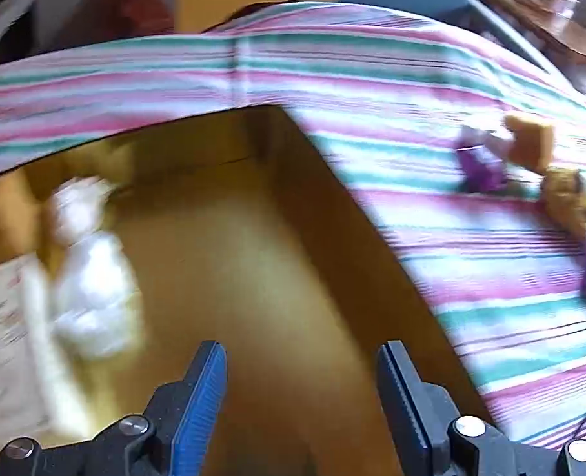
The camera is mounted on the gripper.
Checking: how far is the surface at x=26, y=223 from my camera right now? Answer: 21.3cm
How far is the surface at x=88, y=244 from where the picture was taken? Answer: 20.6cm
From the camera, how far is the surface at x=444, y=433? Answer: 7.1cm
Checking: how far is the surface at x=136, y=267 from my camera right now? Answer: 24.7cm
